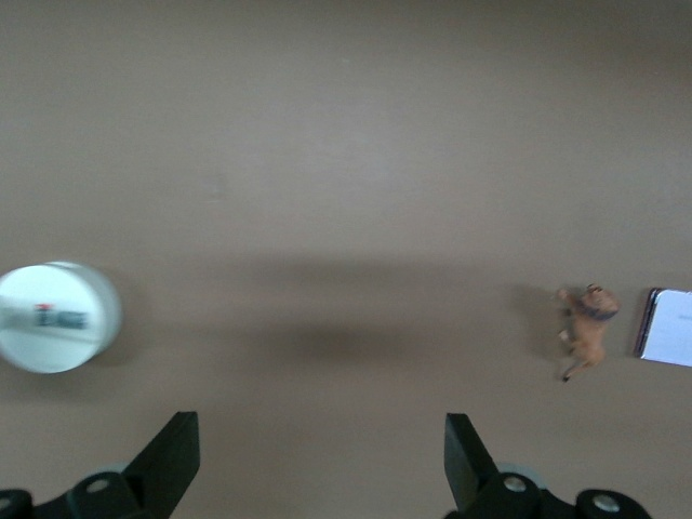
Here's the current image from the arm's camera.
**What depth does the camera see the lion at pixel (585, 330) at? Give it in cm.**
Approx. 44.4 centimeters.

**What's the camera's distance to the spot at (449, 440)? Give it in cm.**
Approx. 14.3 centimeters.

**Would you say the spot at (233, 185) lies more than 100 centimeters from where the camera is?**
No.

**Judge whether the spot at (668, 361) lies more than 40 centimeters away from the camera.**
Yes.

**Distance of the spot at (4, 241) from the lens? Give it in cm.**
Approx. 45.9 centimeters.

**What's the range from the camera to the spot at (157, 424)? Give it in cm.**
Approx. 49.6 centimeters.

